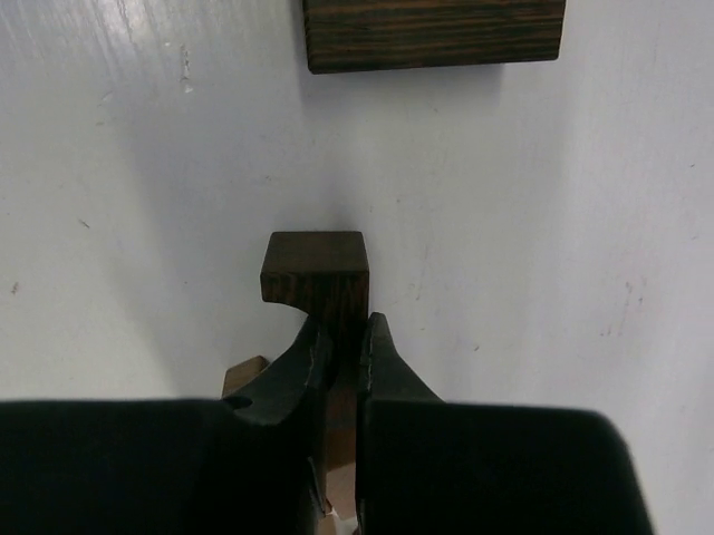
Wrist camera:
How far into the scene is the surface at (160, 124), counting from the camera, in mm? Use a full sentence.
The surface at (160, 124) is at a depth of 123 millimeters.
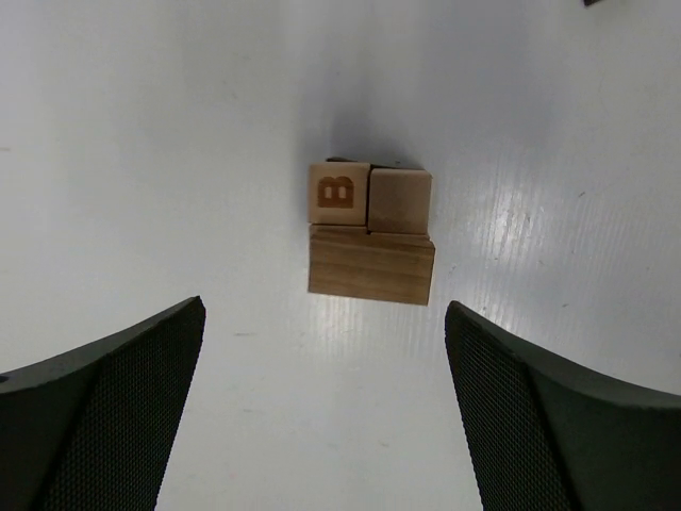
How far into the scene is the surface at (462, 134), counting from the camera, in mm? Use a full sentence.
The surface at (462, 134) is at a depth of 249 millimeters.
